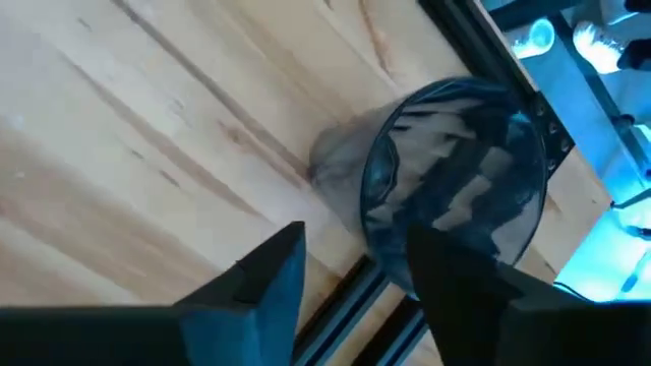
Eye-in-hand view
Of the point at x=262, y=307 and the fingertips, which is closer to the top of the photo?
The fingertips are nearer the top of the photo than the point at x=262, y=307.
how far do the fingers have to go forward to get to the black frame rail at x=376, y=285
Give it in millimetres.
That'd be 103 millimetres.
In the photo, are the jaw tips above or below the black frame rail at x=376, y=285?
In the photo, the jaw tips are above the black frame rail at x=376, y=285.
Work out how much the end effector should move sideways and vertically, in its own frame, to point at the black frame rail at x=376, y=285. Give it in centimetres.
The gripper should go 2.7 centimetres right and 9.8 centimetres down.
